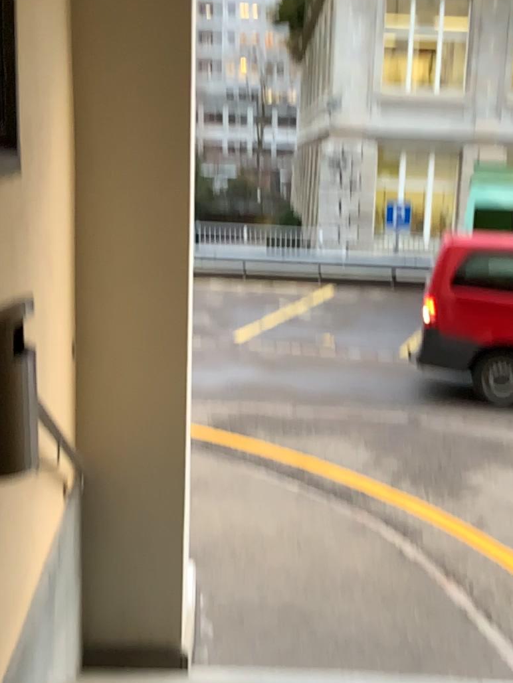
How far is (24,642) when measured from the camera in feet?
9.36

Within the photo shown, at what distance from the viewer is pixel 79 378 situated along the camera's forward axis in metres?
4.49

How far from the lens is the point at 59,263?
3.62 m

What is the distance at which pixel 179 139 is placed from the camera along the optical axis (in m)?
4.28

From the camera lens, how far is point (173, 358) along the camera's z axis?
14.7 ft

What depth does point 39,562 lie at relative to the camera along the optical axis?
3009 millimetres

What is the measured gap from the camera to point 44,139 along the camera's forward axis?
10.8 feet

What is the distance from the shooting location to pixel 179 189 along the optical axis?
14.2 ft

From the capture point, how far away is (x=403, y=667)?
4448 millimetres
